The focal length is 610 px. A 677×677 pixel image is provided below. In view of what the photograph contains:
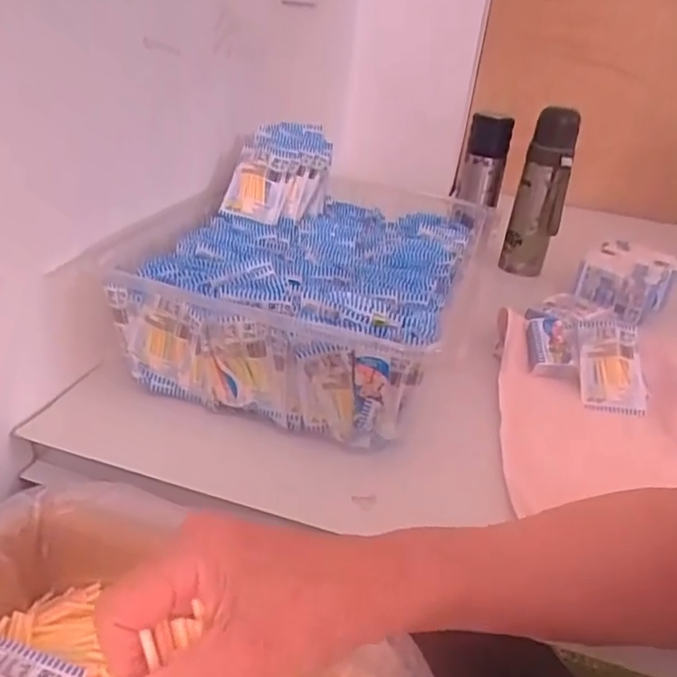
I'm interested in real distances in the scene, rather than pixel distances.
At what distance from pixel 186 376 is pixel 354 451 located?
0.550 ft

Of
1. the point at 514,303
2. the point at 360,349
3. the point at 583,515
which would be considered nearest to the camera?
the point at 583,515

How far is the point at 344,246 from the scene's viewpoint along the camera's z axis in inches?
28.29

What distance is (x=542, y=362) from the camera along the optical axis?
682 mm

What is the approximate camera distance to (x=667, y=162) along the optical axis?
4.153 feet

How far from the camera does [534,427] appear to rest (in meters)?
0.606

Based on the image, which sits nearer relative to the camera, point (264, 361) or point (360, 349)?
point (360, 349)

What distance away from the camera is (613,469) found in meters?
0.577

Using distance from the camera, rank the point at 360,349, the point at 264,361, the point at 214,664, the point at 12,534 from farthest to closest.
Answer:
the point at 264,361 → the point at 360,349 → the point at 12,534 → the point at 214,664

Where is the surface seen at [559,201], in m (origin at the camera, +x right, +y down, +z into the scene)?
(0.320, -0.198, 0.886)

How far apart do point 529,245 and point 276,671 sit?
2.715 ft

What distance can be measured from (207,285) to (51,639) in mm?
309

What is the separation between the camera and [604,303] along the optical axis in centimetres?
86.9

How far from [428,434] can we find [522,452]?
0.105 meters

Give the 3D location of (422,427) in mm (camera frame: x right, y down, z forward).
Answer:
(72, 76, 528)

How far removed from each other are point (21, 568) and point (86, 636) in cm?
6.5

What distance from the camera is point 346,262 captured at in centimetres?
67.2

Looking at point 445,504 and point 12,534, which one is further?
point 445,504

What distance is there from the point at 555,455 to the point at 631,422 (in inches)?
4.37

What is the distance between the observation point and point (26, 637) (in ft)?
1.362

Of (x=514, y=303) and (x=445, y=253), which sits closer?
(x=445, y=253)

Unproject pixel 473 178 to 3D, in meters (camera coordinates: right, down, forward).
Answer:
(0.215, -0.255, 0.975)

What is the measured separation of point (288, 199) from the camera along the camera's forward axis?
75.5 centimetres
